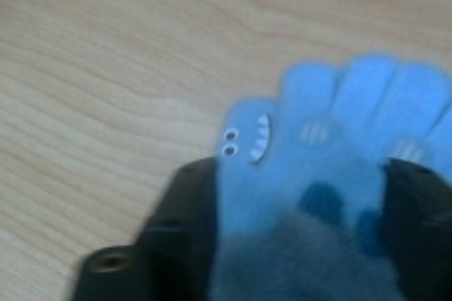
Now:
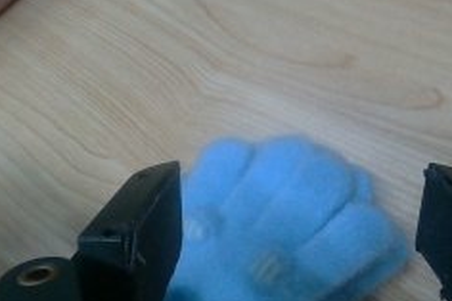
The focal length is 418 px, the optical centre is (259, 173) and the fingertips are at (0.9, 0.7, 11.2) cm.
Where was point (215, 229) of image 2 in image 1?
[337, 131]
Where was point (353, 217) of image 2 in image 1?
out of view
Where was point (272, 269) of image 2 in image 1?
[414, 156]
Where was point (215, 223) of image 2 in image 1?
[335, 126]
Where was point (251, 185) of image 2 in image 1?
[354, 93]
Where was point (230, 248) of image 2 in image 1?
[358, 145]
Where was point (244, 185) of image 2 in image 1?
[345, 94]
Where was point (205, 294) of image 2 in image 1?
[349, 188]
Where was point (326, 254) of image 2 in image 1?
out of view
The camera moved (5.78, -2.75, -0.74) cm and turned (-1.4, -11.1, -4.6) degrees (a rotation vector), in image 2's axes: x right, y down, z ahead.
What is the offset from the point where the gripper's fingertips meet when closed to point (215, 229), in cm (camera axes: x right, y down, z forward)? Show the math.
Match in image 1: (337, 131)
Lens distortion: small
Corrected for the turn = (337, 131) rotated by (1.4, 11.1, 4.6) degrees = (429, 128)
Disparity in x = 429 − 215 = 214 px
Pixels from centre = 429 − 259 = 170 px
Depth = (focal length × move right − pixels from centre × move ahead) ÷ disparity = (418 × 5.78 − 170 × (-0.74)) ÷ 214 = (2416.04 − (-125.8)) ÷ 214 = 2541.84 ÷ 214 = 11.9 cm
Right of the camera = (x − centre x) × depth ÷ focal length = (215 − 259) × 11.9 ÷ 418 = -1.3 cm
Down from the camera = (y − centre y) × depth ÷ focal length = (229 − 173) × 11.9 ÷ 418 = 1.6 cm
From the fingertips = (right, down, depth) − fingertips = (-1.3, 1.6, 11.9) − (0.9, 0.7, 11.2) = (-2.2, 0.9, 0.7) cm
Would closing now pinch that exact spot? maybe
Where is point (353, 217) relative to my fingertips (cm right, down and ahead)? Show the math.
Match in image 1: out of view, so can't triangulate
Depth by eye ≈ 10.9 cm
Right of the camera = (x − centre x) × depth ÷ focal length = (353 − 259) × 10.9 ÷ 418 = 2.5 cm
Down from the camera = (y − centre y) × depth ÷ focal length = (217 − 173) × 10.9 ÷ 418 = 1.1 cm
From the fingertips = (right, down, depth) − fingertips = (2.5, 1.1, 10.9) − (0.9, 0.7, 11.2) = (1.6, 0.4, -0.3) cm
Would closing now pinch that exact spot? yes
